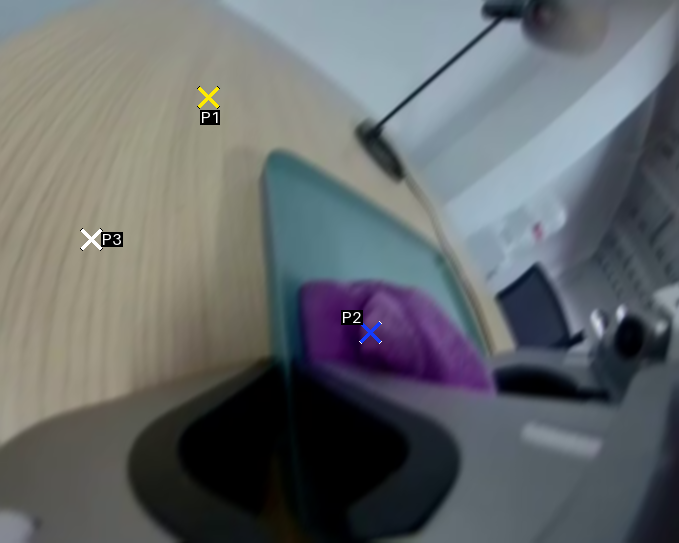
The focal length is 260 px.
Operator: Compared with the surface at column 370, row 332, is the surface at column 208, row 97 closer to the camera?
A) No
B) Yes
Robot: A) No
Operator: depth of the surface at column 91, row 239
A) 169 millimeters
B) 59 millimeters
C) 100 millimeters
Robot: B) 59 millimeters
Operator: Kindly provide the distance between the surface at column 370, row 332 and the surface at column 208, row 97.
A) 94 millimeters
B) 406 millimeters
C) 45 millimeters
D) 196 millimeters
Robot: D) 196 millimeters
